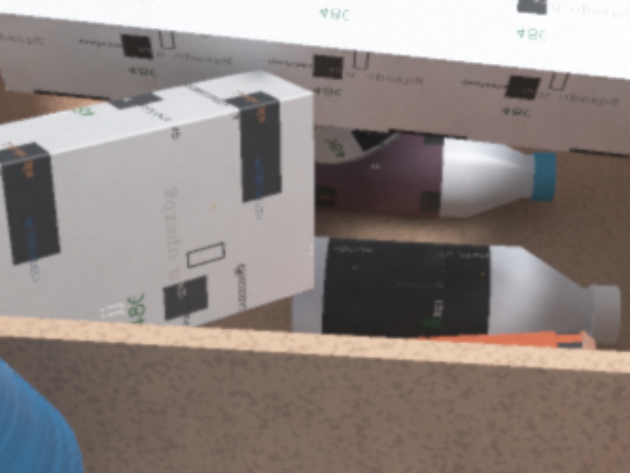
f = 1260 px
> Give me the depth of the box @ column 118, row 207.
Estimated at 48cm.
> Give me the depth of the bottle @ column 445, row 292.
Estimated at 63cm.
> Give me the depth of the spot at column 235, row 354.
Estimated at 34cm.
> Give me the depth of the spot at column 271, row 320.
Estimated at 70cm.
